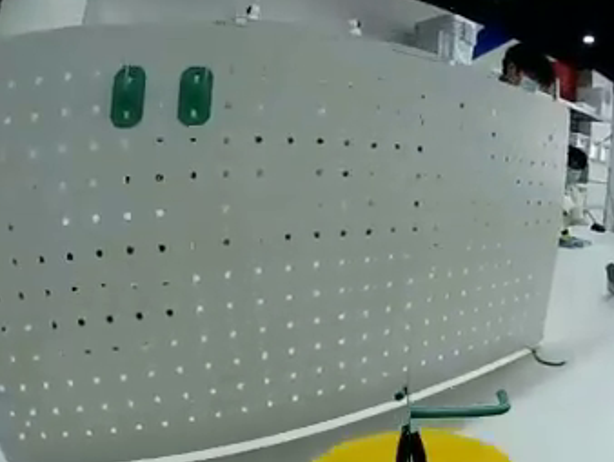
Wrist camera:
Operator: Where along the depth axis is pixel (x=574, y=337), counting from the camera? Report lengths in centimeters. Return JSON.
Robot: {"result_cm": 51.4}
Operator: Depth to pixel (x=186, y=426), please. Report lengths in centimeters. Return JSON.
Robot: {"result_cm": 30.8}
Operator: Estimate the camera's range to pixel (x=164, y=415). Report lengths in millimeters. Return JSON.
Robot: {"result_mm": 299}
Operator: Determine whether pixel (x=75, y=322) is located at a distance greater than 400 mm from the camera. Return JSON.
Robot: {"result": false}
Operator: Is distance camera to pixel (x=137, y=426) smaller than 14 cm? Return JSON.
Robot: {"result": false}
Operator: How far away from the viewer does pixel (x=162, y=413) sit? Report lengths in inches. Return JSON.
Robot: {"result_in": 11.7}
